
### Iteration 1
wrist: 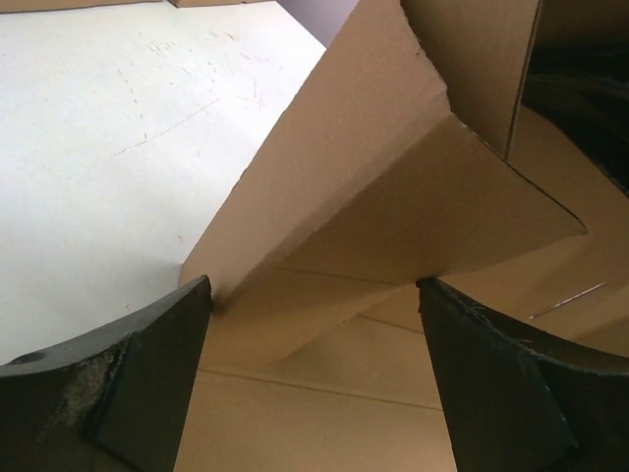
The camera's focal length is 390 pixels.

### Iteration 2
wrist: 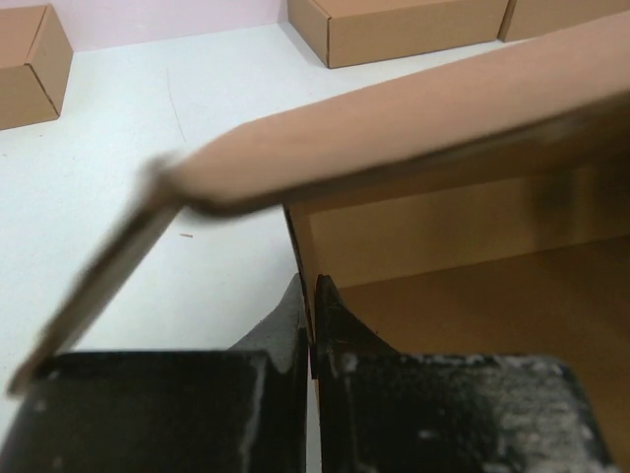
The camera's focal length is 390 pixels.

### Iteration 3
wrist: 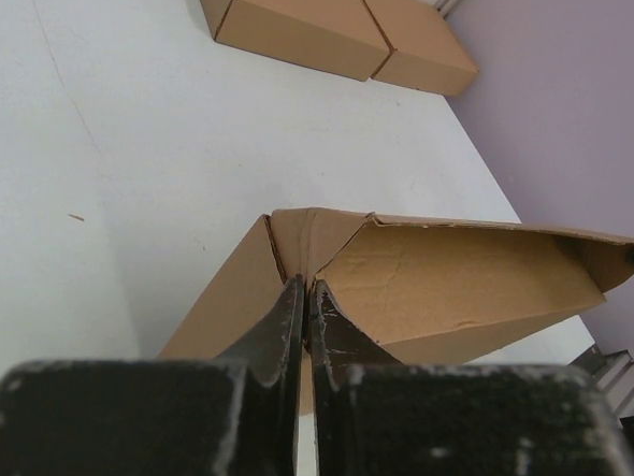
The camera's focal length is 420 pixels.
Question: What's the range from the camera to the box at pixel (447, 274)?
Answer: Looks like 22.9 cm.

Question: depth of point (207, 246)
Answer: Maybe 36.1 cm.

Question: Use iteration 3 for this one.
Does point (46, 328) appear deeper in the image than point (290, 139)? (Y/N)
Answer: N

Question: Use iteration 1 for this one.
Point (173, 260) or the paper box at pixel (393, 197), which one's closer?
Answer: The paper box at pixel (393, 197).

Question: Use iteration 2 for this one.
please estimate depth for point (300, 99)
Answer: It's about 44.9 cm away.

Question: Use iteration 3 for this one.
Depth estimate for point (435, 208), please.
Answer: About 59.7 cm from the camera.

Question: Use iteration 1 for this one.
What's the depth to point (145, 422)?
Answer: Somewhere near 9.4 cm.

